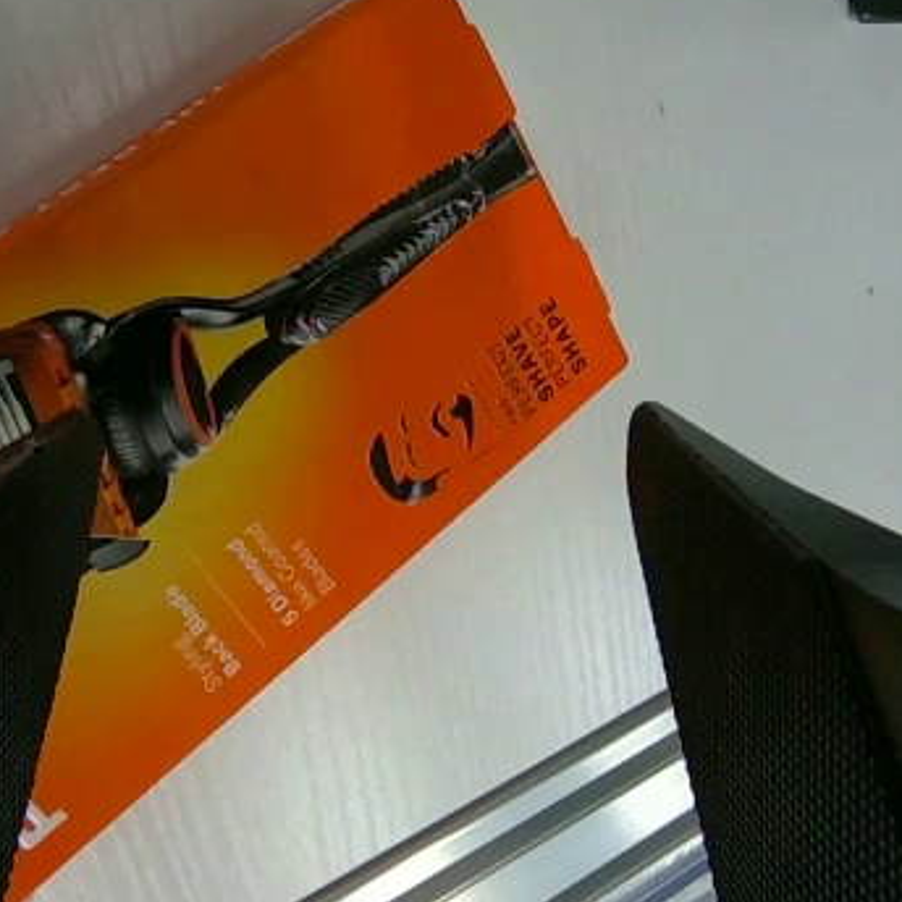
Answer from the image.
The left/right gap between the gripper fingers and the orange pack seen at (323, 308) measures 0.6 centimetres to the left.
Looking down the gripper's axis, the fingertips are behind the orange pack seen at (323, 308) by 4.1 centimetres.
